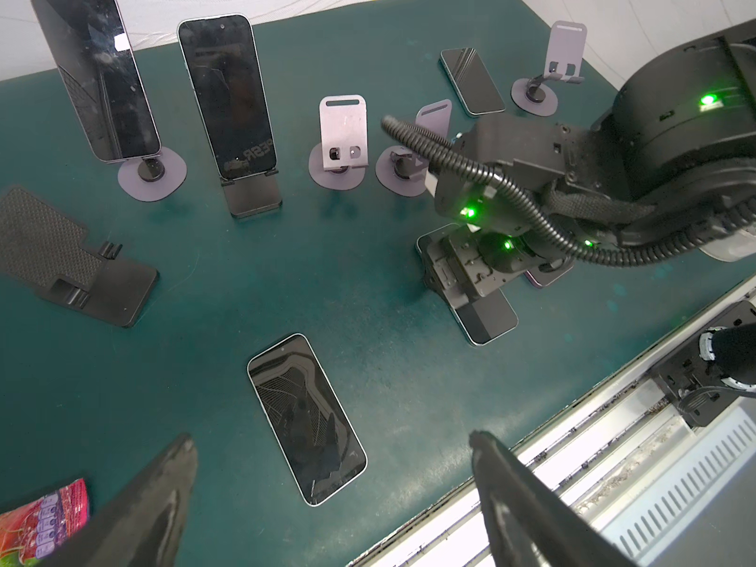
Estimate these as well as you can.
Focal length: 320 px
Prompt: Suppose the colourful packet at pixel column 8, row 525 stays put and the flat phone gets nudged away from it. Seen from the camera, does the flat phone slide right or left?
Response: Right

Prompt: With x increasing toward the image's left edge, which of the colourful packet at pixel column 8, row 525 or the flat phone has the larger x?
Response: The colourful packet

